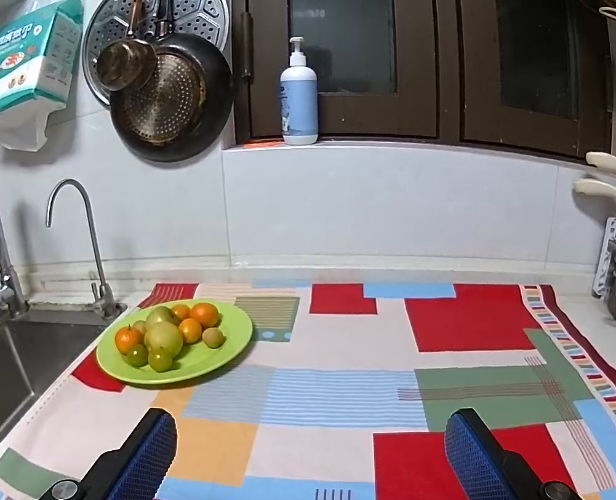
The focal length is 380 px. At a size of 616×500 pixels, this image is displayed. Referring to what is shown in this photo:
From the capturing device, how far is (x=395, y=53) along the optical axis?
61.6 centimetres

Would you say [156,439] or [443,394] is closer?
[156,439]

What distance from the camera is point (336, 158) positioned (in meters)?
0.615

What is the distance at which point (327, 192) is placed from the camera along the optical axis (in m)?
0.635

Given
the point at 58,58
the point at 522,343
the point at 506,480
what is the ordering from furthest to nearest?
the point at 58,58
the point at 522,343
the point at 506,480

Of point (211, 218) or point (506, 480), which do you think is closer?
point (506, 480)

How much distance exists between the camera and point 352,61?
635 millimetres

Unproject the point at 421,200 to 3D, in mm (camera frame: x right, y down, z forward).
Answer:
(192, -88, 624)

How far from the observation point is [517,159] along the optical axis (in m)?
0.582

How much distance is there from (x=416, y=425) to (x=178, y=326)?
33.8 centimetres

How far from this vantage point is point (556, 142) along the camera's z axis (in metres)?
0.621

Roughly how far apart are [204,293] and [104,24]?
559 mm

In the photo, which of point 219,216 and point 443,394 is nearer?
point 443,394

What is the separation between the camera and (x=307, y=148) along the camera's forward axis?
0.613 metres

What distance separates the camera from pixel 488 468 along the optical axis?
0.239ft

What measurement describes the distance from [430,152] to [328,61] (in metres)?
0.250

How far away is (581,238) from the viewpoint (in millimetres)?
607

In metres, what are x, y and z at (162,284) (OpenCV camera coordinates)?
(-0.276, 0.060, 0.679)

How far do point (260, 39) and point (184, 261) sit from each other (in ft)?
1.449

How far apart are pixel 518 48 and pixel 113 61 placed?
711 mm

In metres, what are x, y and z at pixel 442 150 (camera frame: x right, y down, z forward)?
(0.223, -0.172, 0.594)

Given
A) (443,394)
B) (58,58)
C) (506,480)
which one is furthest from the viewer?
(58,58)

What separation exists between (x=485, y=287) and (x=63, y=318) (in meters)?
0.802
